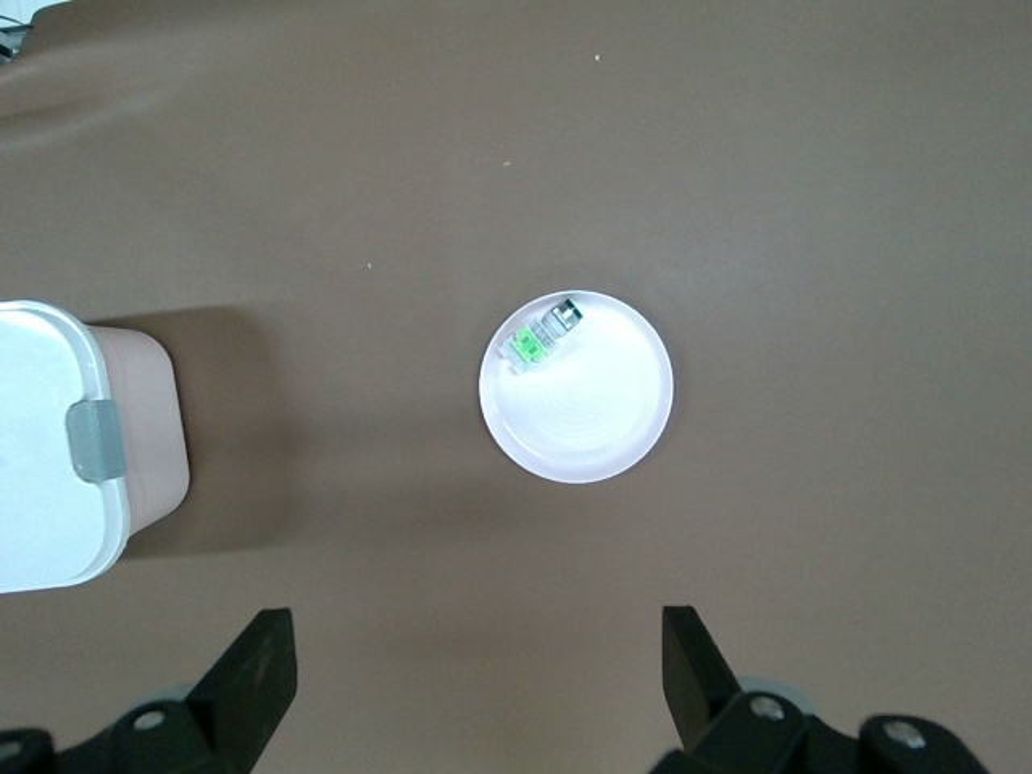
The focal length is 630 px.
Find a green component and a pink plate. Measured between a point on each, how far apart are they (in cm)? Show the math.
Green component: pixel (534, 344), depth ≈ 58.4 cm
Pink plate: pixel (590, 437), depth ≈ 61.4 cm
Gap in the image plane ≈ 10.6 cm
Depth gap = 61.4 − 58.4 = 3.0 cm
Total distance = √(gap in the image plane² + depth gap²) = √(10.6² + 3.0²) = 11.0 cm
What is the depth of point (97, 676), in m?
0.691
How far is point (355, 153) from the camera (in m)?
0.611
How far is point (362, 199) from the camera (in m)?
0.615
